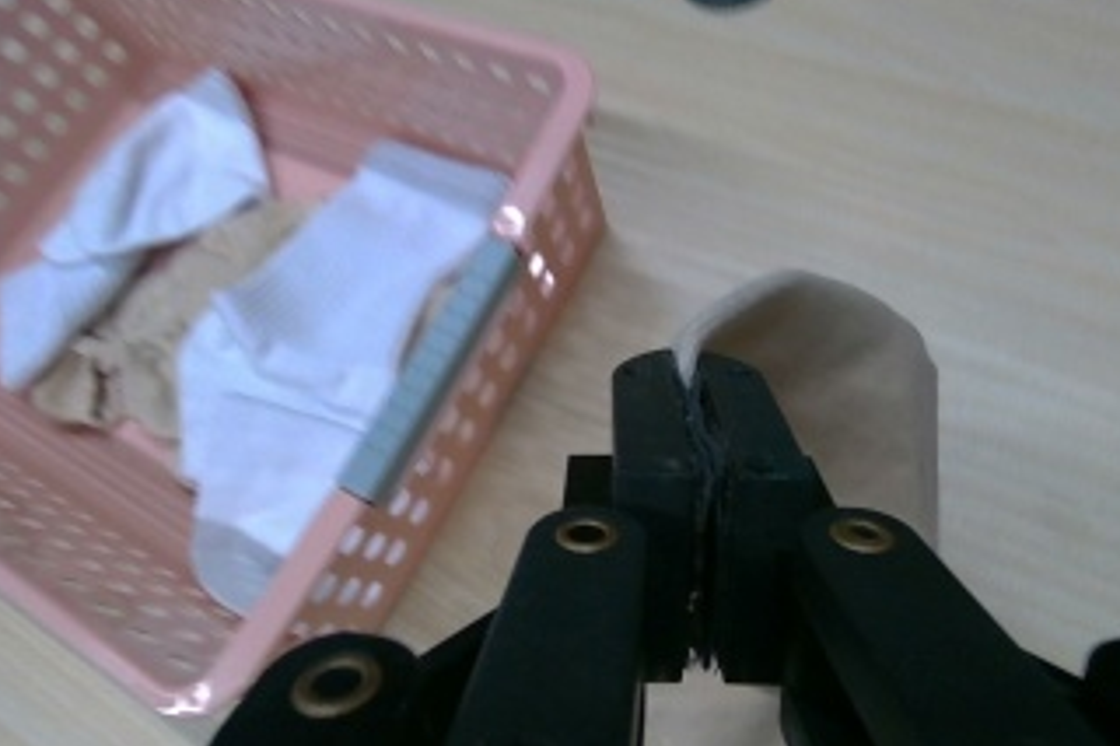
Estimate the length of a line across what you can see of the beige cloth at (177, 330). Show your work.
Actual size ≈ 12.1 cm
Endpoints: (91, 426), (293, 203)
Apparent size = √((293 - 91)² + (426 - 203)²) = 301 px
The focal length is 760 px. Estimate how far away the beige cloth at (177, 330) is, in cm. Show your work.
Depth = focal length × actual size / apparent size = 760 × 12.1 / 301 = 30.6 cm
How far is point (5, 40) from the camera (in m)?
0.33
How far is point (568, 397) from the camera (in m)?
0.28
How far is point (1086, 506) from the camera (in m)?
0.23
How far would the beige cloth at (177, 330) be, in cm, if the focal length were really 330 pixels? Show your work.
Depth = focal length × actual size / apparent size = 330 × 12.1 / 301 = 13.3 cm
